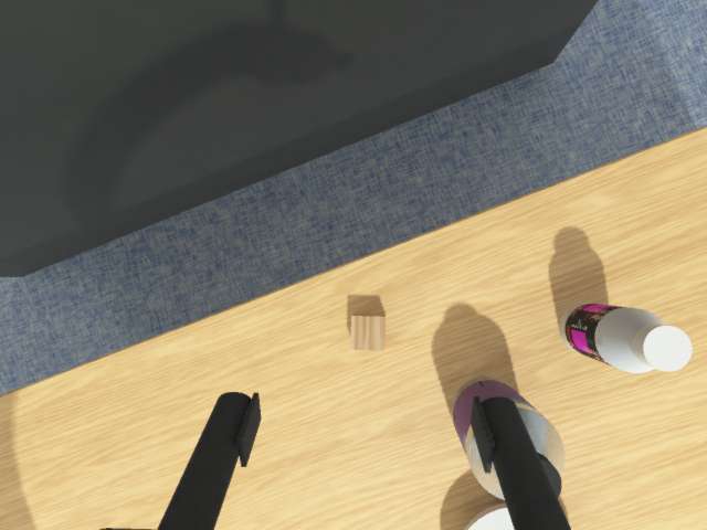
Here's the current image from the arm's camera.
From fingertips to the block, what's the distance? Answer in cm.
25.2 cm.
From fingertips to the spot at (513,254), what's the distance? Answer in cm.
31.6 cm.
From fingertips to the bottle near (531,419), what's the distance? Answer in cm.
20.8 cm.
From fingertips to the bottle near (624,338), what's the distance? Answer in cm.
24.7 cm.
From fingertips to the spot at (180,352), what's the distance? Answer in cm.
35.1 cm.
